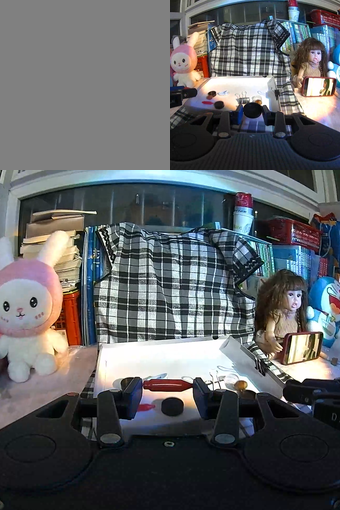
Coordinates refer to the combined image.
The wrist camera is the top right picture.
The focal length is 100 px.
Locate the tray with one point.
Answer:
[240, 83]

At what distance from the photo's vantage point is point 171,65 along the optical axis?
36.2 centimetres

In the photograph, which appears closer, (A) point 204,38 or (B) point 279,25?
(B) point 279,25

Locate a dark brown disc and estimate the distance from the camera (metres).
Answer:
[219,105], 0.298 metres

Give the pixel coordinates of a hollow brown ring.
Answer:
(212,93)

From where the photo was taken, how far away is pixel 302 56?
36.6cm

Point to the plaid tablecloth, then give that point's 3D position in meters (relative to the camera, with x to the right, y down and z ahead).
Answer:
[286,102], at (0.106, 0.058, 0.316)

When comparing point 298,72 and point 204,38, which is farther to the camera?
point 204,38

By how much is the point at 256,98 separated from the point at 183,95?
24.1 cm

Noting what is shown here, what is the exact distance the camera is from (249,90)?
38.8 cm

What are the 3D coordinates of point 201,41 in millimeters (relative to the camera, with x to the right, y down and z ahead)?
(-286, -237, 433)

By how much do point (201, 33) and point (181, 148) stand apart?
60.3 cm

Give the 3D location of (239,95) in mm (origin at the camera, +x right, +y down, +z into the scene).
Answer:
(-56, 38, 365)

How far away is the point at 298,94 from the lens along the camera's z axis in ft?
1.167

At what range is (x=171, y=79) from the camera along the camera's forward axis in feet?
1.235

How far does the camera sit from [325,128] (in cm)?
5.3

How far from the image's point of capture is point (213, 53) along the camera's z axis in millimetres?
448

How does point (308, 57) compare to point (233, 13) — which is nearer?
point (308, 57)

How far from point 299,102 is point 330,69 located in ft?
0.800

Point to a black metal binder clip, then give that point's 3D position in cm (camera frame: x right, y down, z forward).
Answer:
(244, 100), at (-3.5, 5.0, 31.7)

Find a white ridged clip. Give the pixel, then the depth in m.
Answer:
(223, 93), 0.366 m

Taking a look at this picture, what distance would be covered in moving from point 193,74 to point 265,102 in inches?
16.03

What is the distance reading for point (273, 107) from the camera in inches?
11.46
